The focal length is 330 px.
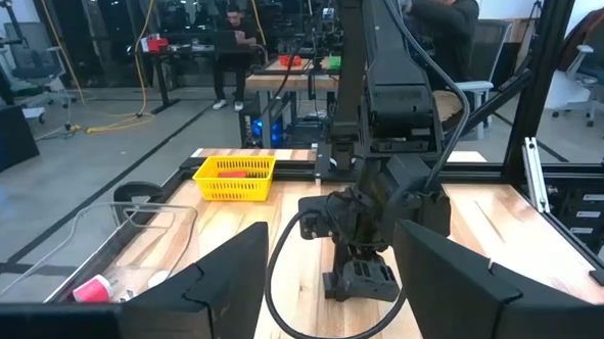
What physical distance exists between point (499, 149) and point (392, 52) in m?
2.98

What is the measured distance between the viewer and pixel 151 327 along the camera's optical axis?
1.54 inches

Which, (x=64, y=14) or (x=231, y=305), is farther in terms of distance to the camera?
(x=64, y=14)

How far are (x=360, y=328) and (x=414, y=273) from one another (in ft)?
1.13

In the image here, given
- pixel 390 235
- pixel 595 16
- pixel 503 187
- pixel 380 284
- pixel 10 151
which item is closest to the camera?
pixel 390 235

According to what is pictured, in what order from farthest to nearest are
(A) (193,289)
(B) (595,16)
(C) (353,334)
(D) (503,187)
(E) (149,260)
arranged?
(B) (595,16), (D) (503,187), (E) (149,260), (C) (353,334), (A) (193,289)

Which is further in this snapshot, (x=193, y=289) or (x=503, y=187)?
(x=503, y=187)

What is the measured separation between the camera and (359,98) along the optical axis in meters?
0.61

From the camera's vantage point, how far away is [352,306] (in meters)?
0.42

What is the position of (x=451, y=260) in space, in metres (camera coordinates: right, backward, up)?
(0.034, -0.074, -0.021)

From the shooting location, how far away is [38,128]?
4.02m

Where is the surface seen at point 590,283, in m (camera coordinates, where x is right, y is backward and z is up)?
(0.396, -0.441, -0.157)

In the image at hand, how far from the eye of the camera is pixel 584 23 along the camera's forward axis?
3.44m

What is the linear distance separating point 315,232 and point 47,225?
2.50 m

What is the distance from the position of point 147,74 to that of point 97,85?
2.533ft

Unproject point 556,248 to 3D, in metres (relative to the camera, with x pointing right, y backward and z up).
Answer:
(0.401, -0.507, -0.125)

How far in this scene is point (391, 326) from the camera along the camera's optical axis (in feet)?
1.28

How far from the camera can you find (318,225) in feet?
1.27

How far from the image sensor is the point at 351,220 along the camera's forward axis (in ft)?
1.23

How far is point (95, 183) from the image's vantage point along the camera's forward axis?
2724 millimetres

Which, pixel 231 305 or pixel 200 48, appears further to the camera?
pixel 200 48

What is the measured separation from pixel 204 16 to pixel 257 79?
289.2 cm

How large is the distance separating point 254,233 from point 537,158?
2.399 feet
